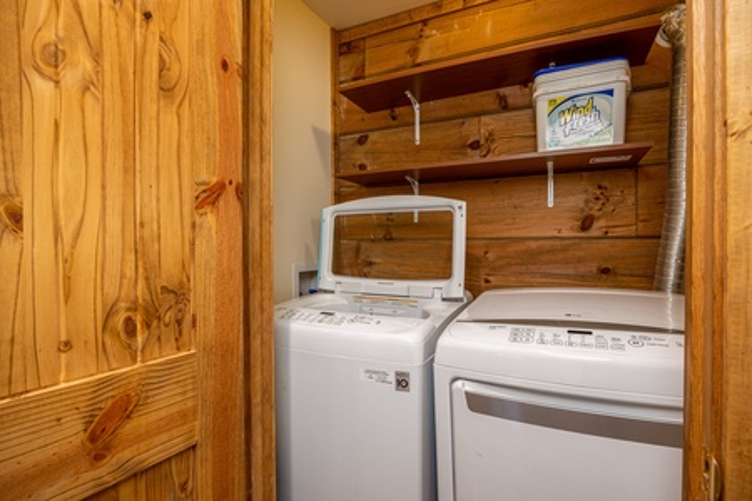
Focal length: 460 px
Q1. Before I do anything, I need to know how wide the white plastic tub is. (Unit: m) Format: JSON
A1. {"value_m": 0.28}

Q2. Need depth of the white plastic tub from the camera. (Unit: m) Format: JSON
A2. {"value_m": 1.46}

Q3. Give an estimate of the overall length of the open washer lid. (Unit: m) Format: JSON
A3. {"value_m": 0.53}

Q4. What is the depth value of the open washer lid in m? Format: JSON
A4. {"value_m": 1.70}

